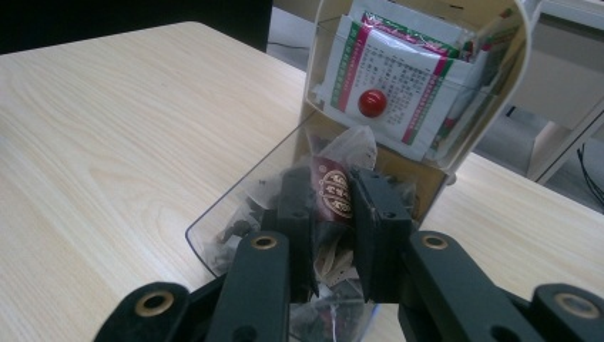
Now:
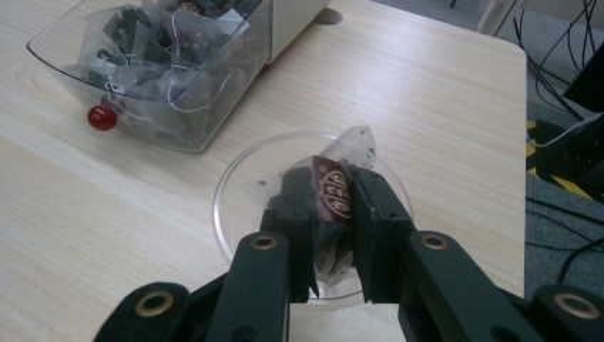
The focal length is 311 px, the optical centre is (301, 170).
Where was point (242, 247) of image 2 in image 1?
on the gripper
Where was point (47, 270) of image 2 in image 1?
out of view
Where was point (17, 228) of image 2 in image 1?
out of view
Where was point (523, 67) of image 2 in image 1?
out of view
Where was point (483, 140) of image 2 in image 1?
out of view
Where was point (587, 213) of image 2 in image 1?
out of view
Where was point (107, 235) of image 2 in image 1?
out of view
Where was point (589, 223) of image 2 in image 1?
out of view
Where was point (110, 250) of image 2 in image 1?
out of view
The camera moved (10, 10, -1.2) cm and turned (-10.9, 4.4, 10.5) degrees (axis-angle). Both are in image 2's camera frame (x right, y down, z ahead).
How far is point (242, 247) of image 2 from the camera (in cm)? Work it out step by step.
Match in image 1: it moves with the camera, so can't triangulate
Depth by eye ≈ 7.0 cm
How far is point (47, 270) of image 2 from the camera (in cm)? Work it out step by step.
Match in image 1: out of view, so can't triangulate
Depth by eye ≈ 17.9 cm
